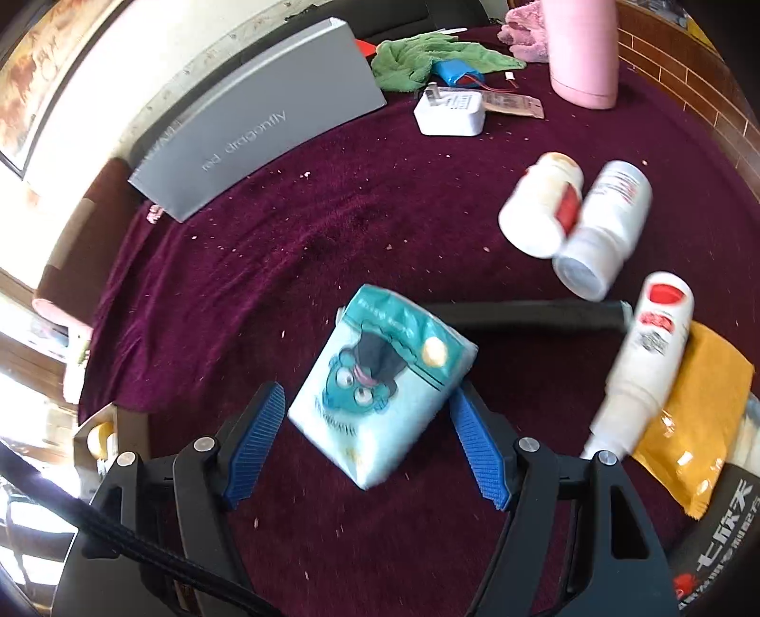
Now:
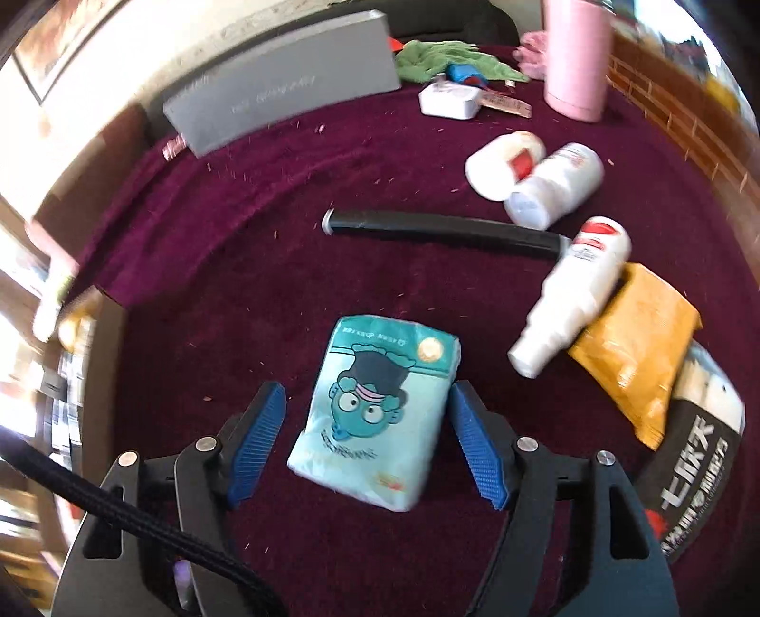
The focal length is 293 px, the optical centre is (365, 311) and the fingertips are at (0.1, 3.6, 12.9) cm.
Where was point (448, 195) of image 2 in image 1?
[482, 257]
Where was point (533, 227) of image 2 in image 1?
[592, 297]
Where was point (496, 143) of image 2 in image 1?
[530, 180]
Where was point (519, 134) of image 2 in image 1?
[550, 158]
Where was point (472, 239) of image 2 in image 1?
[528, 329]
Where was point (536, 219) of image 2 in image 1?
[593, 286]
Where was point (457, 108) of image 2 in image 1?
[462, 123]
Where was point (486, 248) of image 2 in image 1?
[545, 337]
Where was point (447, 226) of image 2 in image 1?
[497, 317]
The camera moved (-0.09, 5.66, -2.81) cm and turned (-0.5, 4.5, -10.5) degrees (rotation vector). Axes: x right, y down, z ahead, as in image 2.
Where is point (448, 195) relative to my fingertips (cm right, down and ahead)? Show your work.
Same point in image 1: (482, 257)
Lens distortion: too large to triangulate
Depth ≈ 17.4 cm
Right of the camera ≈ 5.4 cm
Down from the camera ≈ -7.5 cm
From the fingertips = (right, down, depth) - fingertips = (5.4, -7.5, 17.4) - (0.1, 3.6, 12.9) = (5.3, -11.1, 4.5) cm
Is that point where the fingertips would close? no
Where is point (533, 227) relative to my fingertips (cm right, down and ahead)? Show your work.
Same point in image 1: (592, 297)
Lens distortion: too large to triangulate
Depth ≈ 14.0 cm
Right of the camera ≈ 9.5 cm
Down from the camera ≈ -4.7 cm
From the fingertips = (right, down, depth) - fingertips = (9.5, -4.7, 14.0) - (0.1, 3.6, 12.9) = (9.4, -8.3, 1.1) cm
Is that point where the fingertips would close? no
